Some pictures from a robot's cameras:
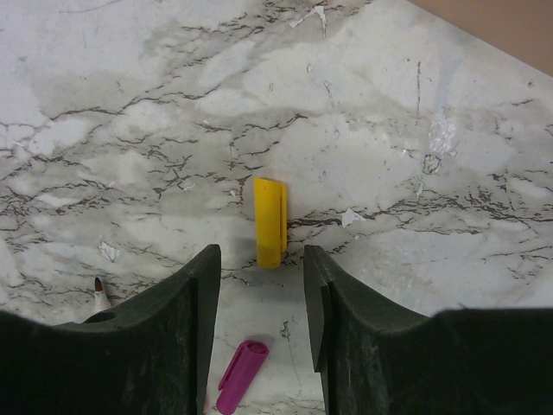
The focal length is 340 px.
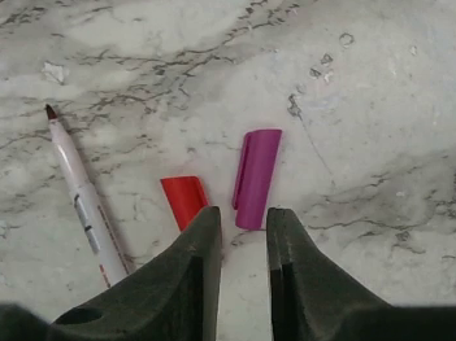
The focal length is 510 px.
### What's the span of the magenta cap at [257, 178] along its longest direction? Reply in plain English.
In real life, the magenta cap at [257, 178] is about 41 mm long.

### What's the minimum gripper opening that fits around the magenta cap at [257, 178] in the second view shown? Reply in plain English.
The real-world width of the magenta cap at [257, 178] in the second view shown is close to 15 mm.

